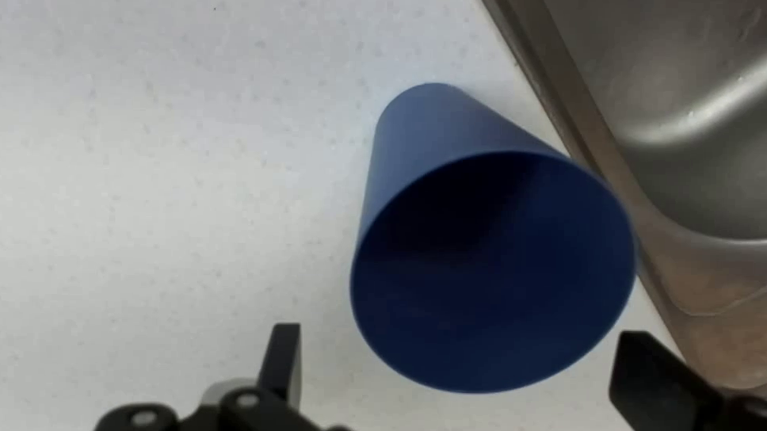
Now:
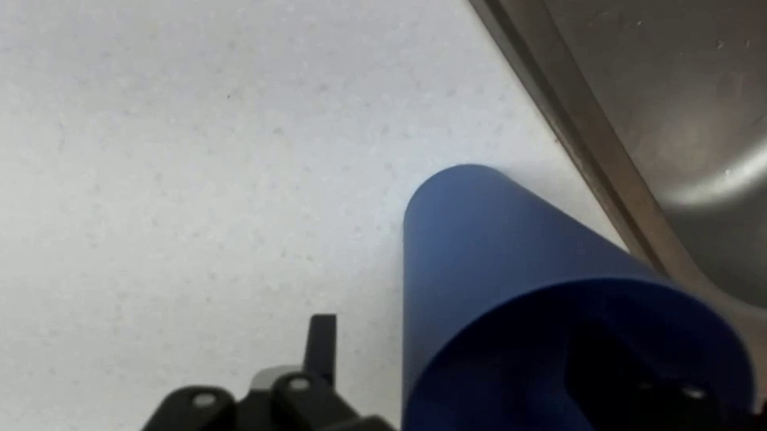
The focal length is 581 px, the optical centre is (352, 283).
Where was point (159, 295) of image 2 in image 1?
[149, 198]
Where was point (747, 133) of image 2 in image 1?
[712, 76]
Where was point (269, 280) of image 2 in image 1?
[251, 188]
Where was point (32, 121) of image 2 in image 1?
[31, 25]
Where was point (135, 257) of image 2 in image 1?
[128, 161]
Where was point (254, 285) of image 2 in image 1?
[237, 192]
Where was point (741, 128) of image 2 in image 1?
[706, 71]
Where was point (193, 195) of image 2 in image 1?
[182, 103]
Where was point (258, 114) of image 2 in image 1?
[243, 27]
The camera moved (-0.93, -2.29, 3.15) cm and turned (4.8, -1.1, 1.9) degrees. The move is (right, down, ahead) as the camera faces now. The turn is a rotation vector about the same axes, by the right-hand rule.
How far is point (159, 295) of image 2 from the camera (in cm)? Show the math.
Same point in image 1: (149, 198)
Lens distortion: small
With the camera's turn undone = (149, 198) rotated by (-4.8, 1.1, -1.9) degrees = (161, 254)
Disparity in y = 254 − 295 = -41 px
Pixels from centre = 254 − 283 = -29 px
Depth = (focal length × move down − pixels from centre × move ahead) / disparity = (581 × (-2.29) − (-29) × 3.15) / (-41) = (-1330.49 − (-91.35)) / (-41) = -1239.14 / (-41) = 30.2 cm
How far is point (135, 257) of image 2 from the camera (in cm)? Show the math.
Same point in image 1: (128, 161)
Lens distortion: small
With the camera's turn undone = (128, 161) rotated by (-4.8, 1.1, -1.9) degrees = (141, 219)
Disparity in y = 219 − 257 = -38 px
Pixels from centre = 219 − 283 = -64 px
Depth = (focal length × move down − pixels from centre × move ahead) / disparity = (581 × (-2.29) − (-64) × 3.15) / (-38) = (-1330.49 − (-201.6)) / (-38) = -1128.89 / (-38) = 29.7 cm
